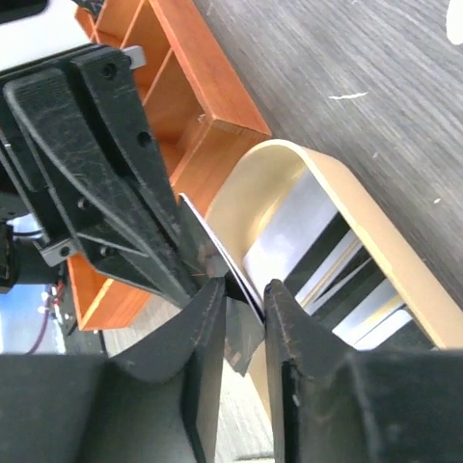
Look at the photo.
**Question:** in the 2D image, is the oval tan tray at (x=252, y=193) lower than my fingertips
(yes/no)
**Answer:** No.

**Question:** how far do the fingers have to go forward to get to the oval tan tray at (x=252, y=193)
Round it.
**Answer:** Approx. 10 centimetres.

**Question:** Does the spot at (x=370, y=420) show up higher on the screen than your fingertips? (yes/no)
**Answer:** No.

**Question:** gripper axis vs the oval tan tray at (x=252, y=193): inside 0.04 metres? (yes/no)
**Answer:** no

